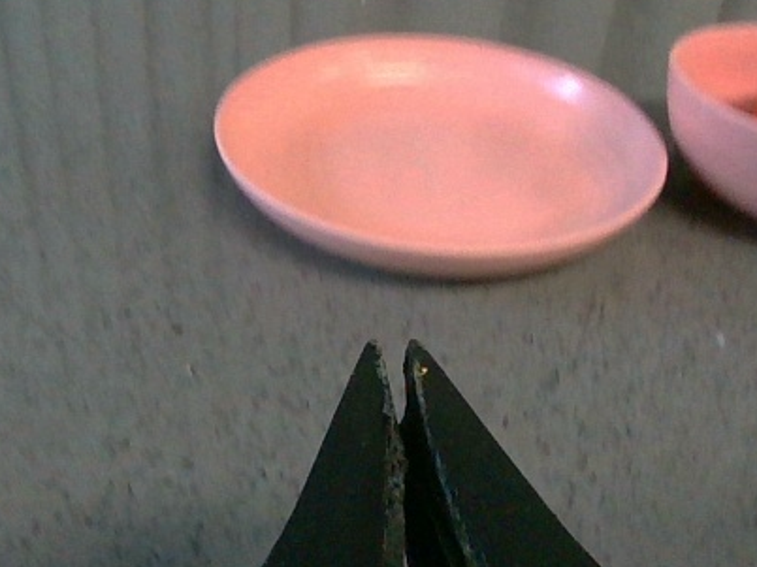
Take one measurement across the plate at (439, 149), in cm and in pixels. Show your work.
Actual size ≈ 18.3 cm
Opposite edges: (214, 135), (664, 176)
Apparent size = √((664 - 214)² + (176 - 135)²) = 452 px
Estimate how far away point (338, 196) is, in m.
0.32
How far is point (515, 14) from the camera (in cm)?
55.1
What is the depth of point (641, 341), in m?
0.25
